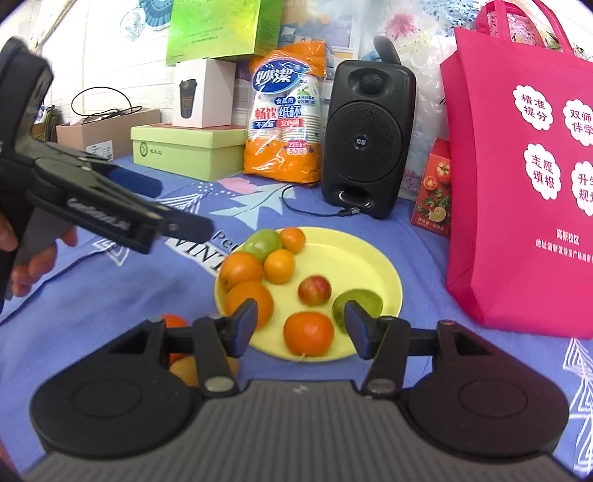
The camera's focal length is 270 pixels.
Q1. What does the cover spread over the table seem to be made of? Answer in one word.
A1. Fabric

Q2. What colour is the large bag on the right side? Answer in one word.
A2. Pink

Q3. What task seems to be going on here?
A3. Sorting or picking up fruit

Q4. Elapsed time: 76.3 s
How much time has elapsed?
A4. 76.3 seconds

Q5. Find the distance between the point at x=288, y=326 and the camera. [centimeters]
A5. 20.6cm.

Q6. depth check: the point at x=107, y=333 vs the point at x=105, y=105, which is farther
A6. The point at x=105, y=105.

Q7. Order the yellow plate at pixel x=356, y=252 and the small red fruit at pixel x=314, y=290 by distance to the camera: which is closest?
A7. The small red fruit.

